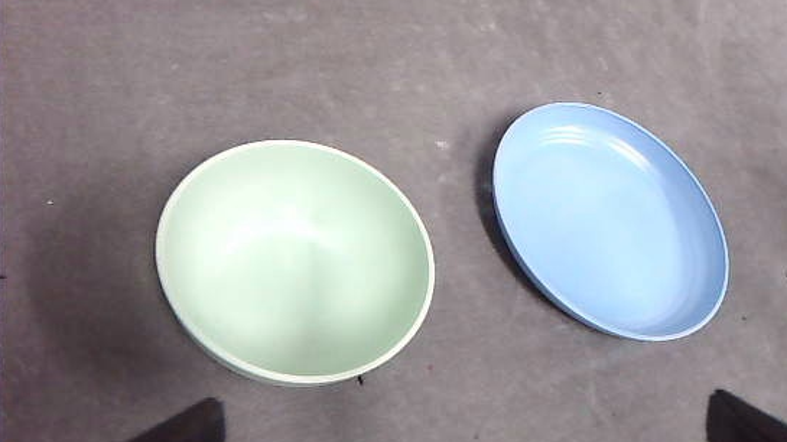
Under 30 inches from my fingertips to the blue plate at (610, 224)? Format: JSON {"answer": true}
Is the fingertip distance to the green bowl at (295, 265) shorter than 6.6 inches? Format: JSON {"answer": false}
